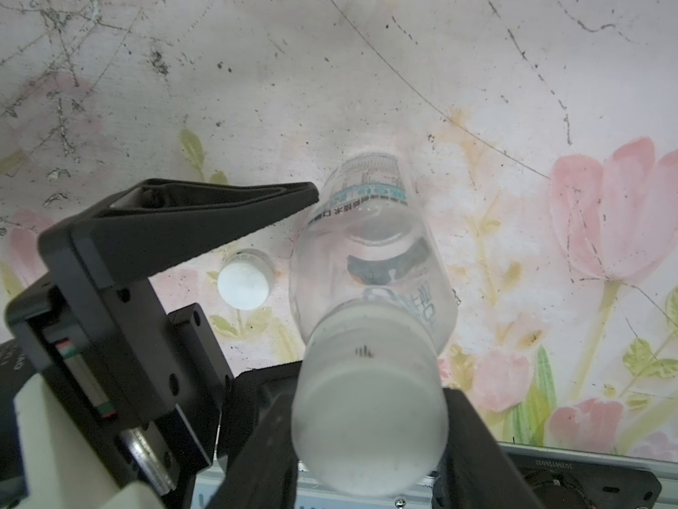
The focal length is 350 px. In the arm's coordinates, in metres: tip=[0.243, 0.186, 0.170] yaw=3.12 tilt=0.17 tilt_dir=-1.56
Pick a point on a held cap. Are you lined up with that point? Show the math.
Held cap: at (369, 408)
Going straight down, the gripper lands at: (368, 409)
Error right in the picture ≈ 0.001 m
Error up in the picture ≈ 0.011 m
Picture right, in the arm's axes = (cos(yaw), sin(yaw)) = (cos(3.12), sin(3.12)) = (-1.000, 0.022)
Picture up, in the arm's axes = (-sin(yaw), cos(yaw)) = (-0.022, -1.000)
Move = error right × picture right + error up × picture up = 0.001 × (-1.000, 0.022) + 0.011 × (-0.022, -1.000) = (-0.001, -0.011) m
New position = tip + move = (0.243, 0.186) + (-0.001, -0.011) = (0.242, 0.175) m
Distance to move = √((-0.001)² + (-0.011)²) = 0.011 m
Lined up (within 0.02 m)? 0.011 < 0.02, so yes
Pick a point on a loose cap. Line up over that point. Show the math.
Loose cap: at (244, 277)
Going straight down, the gripper lands at: (368, 409)
Error right in the picture ≈ -0.092 m
Error up in the picture ≈ -0.044 m, after correcting for the viewing angle (in raw pixels, the point is above the landing spot)
Picture right, in the arm's axes = (cos(yaw), sin(yaw)) = (cos(3.12), sin(3.12)) = (-1.000, 0.022)
Picture up, in the arm's axes = (-sin(yaw), cos(yaw)) = (-0.022, -1.000)
Move = error right × picture right + error up × picture up = -0.092 × (-1.000, 0.022) + (-0.044) × (-0.022, -1.000) = (0.093, 0.042) m
New position = tip + move = (0.243, 0.186) + (0.093, 0.042) = (0.336, 0.228) m
Distance to move = √(0.093² + 0.042²) = 0.102 m
Lined up to begin with (within 0.02 m)? 0.102 ≥ 0.02, so no
